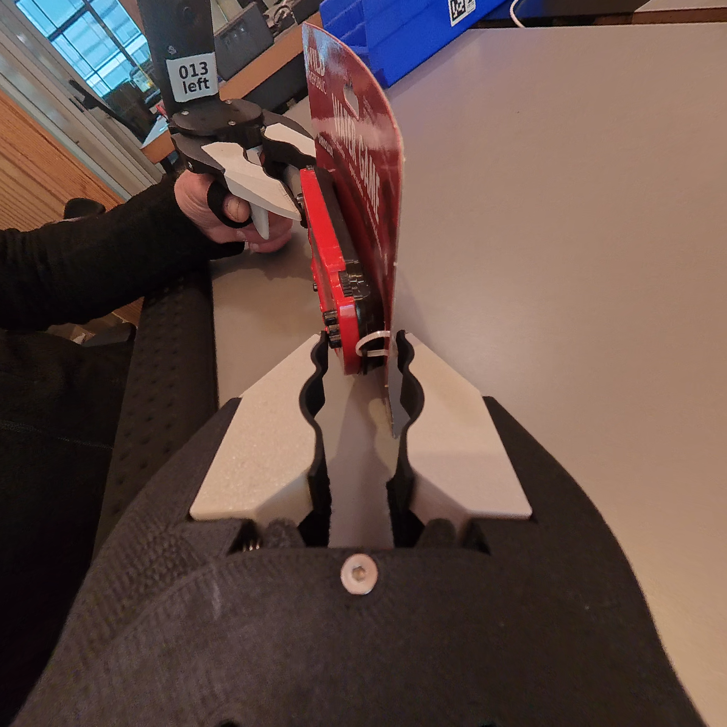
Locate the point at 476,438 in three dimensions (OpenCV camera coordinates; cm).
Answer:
(2.9, 2.0, 7.9)

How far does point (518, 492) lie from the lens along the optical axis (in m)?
0.07

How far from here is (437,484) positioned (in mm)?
68

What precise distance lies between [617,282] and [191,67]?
33.8cm

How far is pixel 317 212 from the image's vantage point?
6.25 inches

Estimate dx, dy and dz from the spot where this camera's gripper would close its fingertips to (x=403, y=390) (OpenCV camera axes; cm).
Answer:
(1.4, 2.5, -4.2)

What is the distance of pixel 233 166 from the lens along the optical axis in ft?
0.72

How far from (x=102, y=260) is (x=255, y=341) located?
228mm

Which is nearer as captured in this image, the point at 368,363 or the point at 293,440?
the point at 293,440

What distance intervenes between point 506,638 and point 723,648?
0.388ft

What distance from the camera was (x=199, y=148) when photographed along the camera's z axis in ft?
0.76

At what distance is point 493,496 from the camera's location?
0.215ft

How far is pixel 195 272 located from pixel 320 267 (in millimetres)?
305

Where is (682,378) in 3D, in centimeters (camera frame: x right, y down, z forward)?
(14.1, 0.6, 13.5)

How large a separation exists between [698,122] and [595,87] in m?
0.10

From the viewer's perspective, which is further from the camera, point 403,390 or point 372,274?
point 372,274

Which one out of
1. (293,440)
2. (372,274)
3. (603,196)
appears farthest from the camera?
(603,196)

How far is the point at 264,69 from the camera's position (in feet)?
2.00

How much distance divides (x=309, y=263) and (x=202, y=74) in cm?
16.4

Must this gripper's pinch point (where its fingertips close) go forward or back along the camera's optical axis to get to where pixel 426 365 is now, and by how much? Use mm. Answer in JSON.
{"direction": "back", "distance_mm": 44}

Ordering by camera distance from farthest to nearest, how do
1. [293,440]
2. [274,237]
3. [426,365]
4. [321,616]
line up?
[274,237]
[426,365]
[293,440]
[321,616]

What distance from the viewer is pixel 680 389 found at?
134 mm

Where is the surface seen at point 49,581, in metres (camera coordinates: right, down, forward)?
(-0.240, 0.166, 0.233)

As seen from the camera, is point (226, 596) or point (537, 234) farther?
point (537, 234)

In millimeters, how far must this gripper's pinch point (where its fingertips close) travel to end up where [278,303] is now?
178

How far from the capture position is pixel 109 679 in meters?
0.04

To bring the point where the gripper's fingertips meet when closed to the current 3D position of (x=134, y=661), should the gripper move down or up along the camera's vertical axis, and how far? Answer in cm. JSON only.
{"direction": "down", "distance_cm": 5.4}
